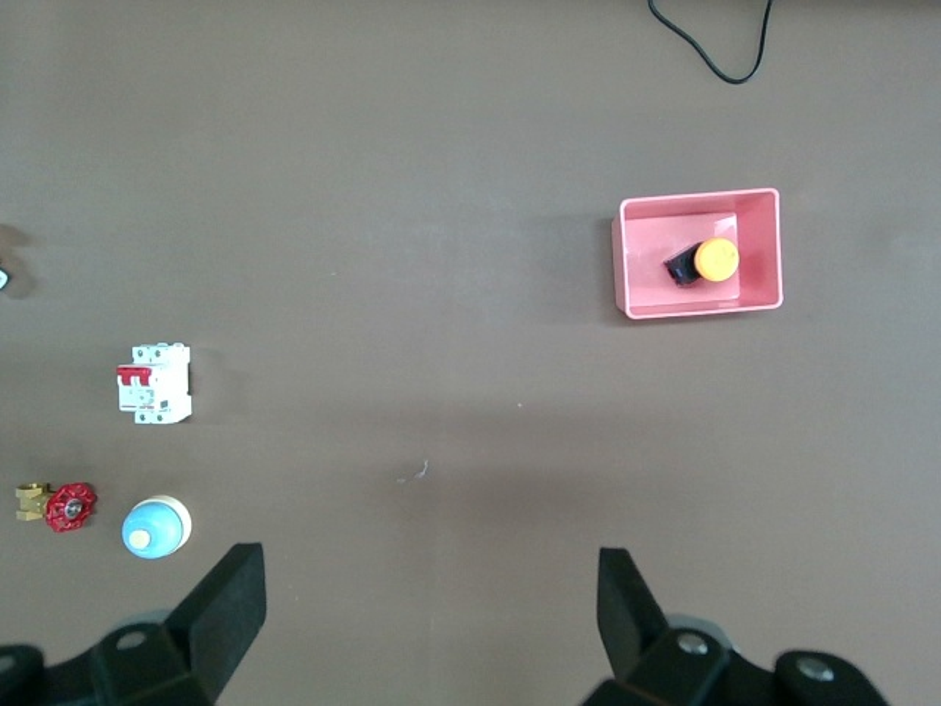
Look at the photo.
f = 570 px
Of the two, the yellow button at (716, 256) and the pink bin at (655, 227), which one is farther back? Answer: the pink bin
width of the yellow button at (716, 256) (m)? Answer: 0.040m
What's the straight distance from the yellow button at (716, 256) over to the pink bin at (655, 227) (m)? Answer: 0.093m
